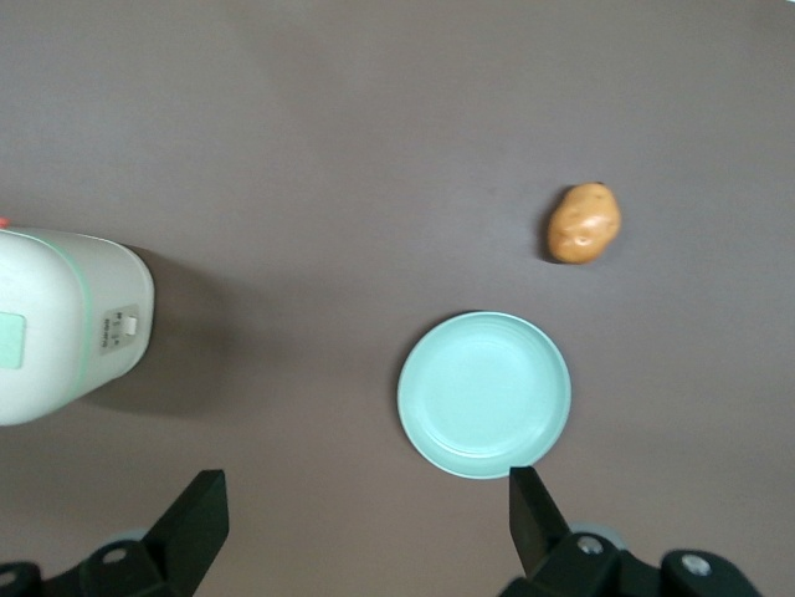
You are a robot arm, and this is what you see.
If I exchange the positions of the pale green button seen at <13, 323> and the potato seen at <586, 220>, which way does the pale green button seen at <13, 323> travel in this photo, left or right?
[A] right
[B] left
=> A
If someone accidentally deleted half the image and the potato seen at <586, 220> vanished, which half went, left or right?
[A] right
[B] left
=> A
With the picture turned half a revolution, where would the pale green button seen at <13, 323> lie relative to the gripper, right or left?
[A] right
[B] left
=> A
If you rotated this photo by 180 degrees, would the potato seen at <586, 220> be the lower of the two, compared with the pale green button seen at <13, 323>?
[A] no
[B] yes
=> B
